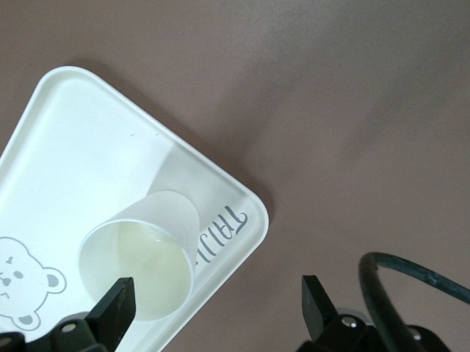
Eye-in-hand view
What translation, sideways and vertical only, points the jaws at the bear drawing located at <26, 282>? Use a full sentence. In the plane perpendicular to the gripper's axis, the tool must move to align with the bear drawing located at <26, 282> by 20cm left and 6cm down.
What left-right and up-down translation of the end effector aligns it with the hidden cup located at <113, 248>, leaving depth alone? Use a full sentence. In the wrist camera view, aligning the jaws with the hidden cup located at <113, 248> takes a move of 8cm left and 0cm up.
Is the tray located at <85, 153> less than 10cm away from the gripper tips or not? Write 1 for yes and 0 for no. 0
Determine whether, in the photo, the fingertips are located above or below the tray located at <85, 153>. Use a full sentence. The fingertips appear below the tray located at <85, 153> in the photo.
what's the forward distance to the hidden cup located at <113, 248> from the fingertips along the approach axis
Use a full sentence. The forward offset of the hidden cup located at <113, 248> from the gripper's fingertips along the approach axis is 4cm.
